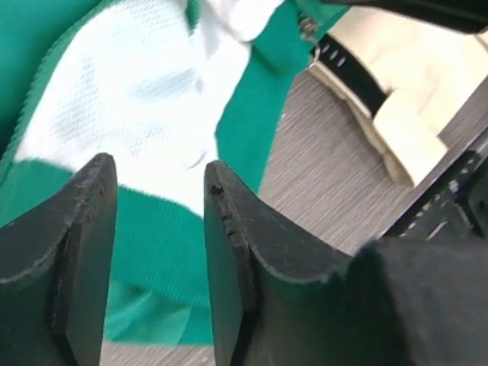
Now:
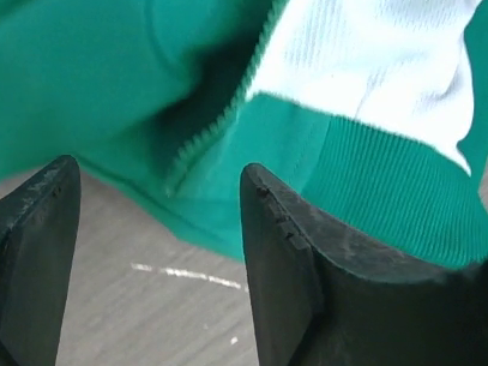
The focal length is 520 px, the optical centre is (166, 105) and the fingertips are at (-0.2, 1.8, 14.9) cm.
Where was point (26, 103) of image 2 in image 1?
out of view
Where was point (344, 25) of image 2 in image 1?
[101, 105]
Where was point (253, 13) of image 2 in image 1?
[21, 93]
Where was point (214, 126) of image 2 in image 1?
out of view
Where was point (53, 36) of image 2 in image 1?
out of view
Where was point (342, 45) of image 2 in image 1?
[100, 121]
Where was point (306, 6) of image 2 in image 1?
[69, 89]
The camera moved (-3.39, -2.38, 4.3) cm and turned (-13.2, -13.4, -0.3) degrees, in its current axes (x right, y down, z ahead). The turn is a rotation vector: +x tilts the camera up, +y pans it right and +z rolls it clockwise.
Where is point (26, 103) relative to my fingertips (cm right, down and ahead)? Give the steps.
Match in image 1: out of view, so can't triangulate
Estimated depth ≈ 14.8 cm
Right of the camera = (x − centre x) × depth / focal length = (26 − 166) × 14.8 / 520 = -4.0 cm
Down from the camera = (y − centre y) × depth / focal length = (103 − 105) × 14.8 / 520 = -0.1 cm
Offset = (right, down, depth) − fingertips = (-4.0, -0.1, 14.8) − (-0.2, 1.8, 14.9) = (-3.8, -1.9, -0.1) cm
Would closing now pinch that exact spot? maybe
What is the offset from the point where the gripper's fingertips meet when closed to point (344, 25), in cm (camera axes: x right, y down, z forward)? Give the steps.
Match in image 1: (101, 105)
Lens distortion: small
Corrected for the turn = (101, 105) rotated by (13.2, 13.4, 0.3) degrees = (224, -17)
Disparity in x = 224 − 344 = -120 px
Pixels from centre = 224 − 166 = 58 px
Depth = (focal length × move right − pixels from centre × move ahead) / disparity = (520 × (-3.39) − 58 × 4.3) / (-120) = (-1762.8 − 249.4) / (-120) = -2012.2 / (-120) = 16.8 cm
Right of the camera = (x − centre x) × depth / focal length = (344 − 166) × 16.8 / 520 = 5.8 cm
Down from the camera = (y − centre y) × depth / focal length = (25 − 105) × 16.8 / 520 = -2.6 cm
Offset = (right, down, depth) − fingertips = (5.8, -2.6, 16.8) − (-0.2, 1.8, 14.9) = (6.0, -4.4, 1.9) cm
Would closing now pinch that exact spot? no
